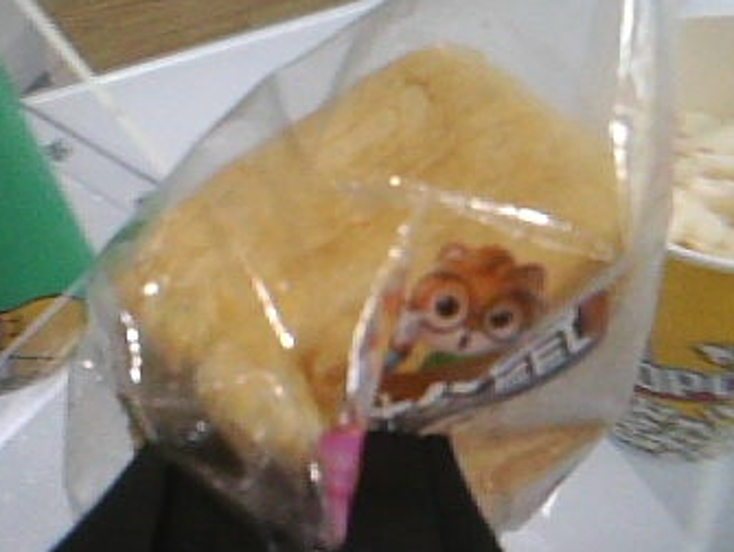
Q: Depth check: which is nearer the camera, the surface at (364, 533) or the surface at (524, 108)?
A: surface at (364, 533)
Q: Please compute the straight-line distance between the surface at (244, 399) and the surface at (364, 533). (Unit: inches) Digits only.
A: 0.8
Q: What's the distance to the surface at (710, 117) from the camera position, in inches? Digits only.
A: 15.4
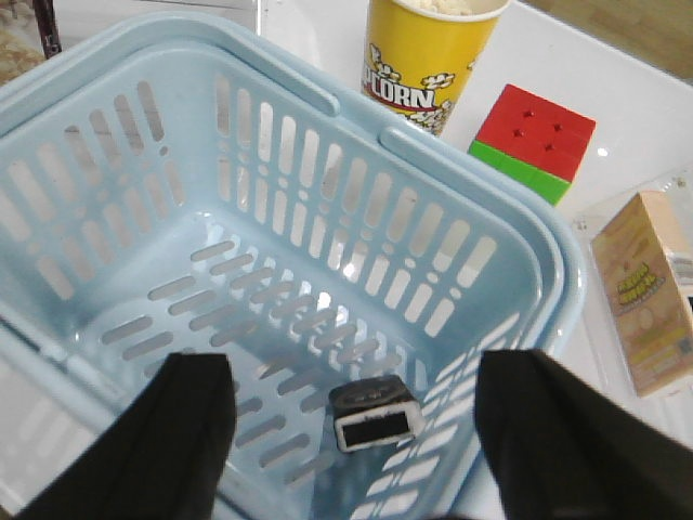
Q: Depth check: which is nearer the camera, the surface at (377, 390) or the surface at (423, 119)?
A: surface at (377, 390)
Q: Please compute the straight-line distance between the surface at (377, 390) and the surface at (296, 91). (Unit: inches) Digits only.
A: 8.0
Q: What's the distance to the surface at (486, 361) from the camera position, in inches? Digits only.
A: 4.3
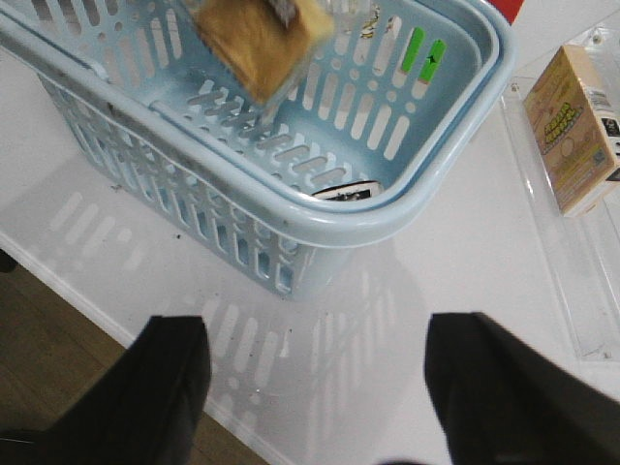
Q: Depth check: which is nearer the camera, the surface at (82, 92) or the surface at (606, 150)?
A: surface at (82, 92)
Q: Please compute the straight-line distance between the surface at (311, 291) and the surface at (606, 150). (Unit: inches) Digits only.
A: 11.2
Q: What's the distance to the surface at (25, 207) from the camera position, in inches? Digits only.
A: 16.1
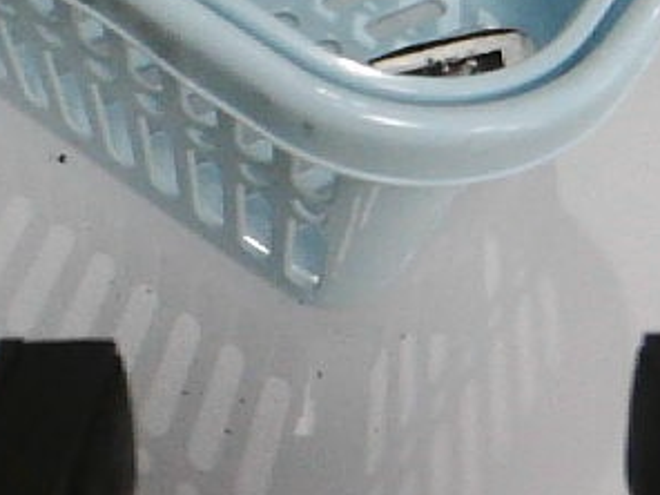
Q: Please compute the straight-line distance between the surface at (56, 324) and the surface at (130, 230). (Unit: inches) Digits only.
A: 1.7
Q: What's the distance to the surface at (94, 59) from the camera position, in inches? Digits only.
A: 12.6
